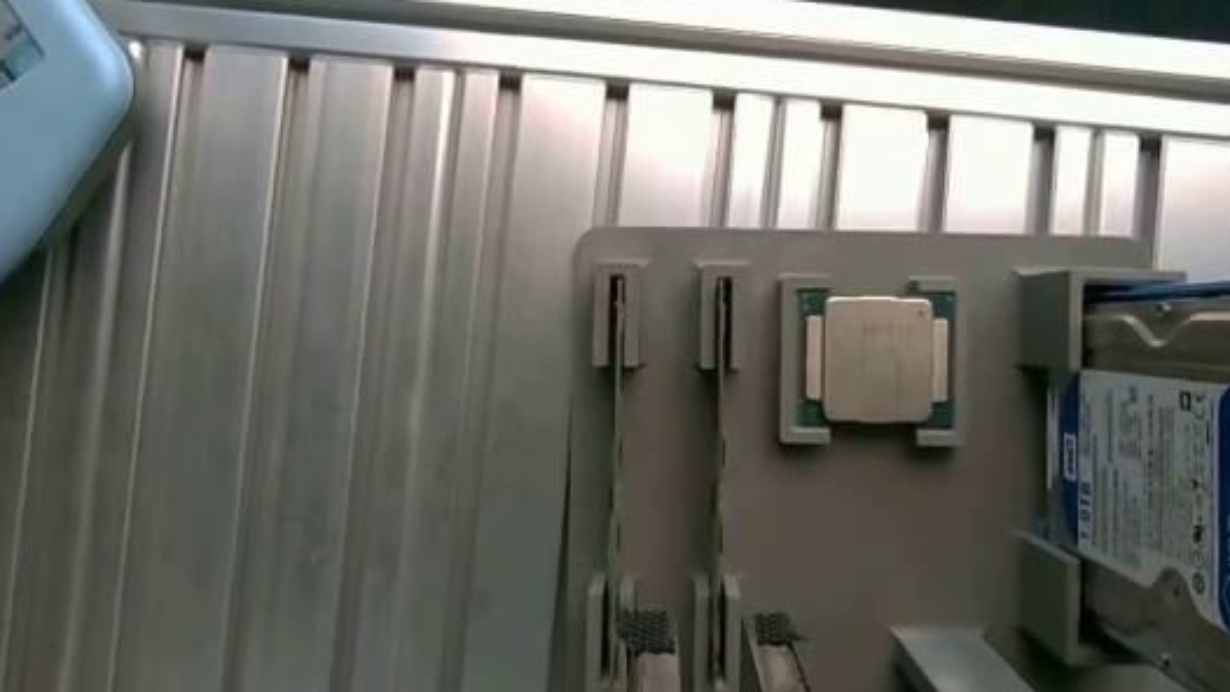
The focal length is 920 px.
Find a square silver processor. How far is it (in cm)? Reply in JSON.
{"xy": [878, 340], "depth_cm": 31.7}
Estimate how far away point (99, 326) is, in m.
0.34
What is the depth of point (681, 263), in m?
0.33
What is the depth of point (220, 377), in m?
0.34
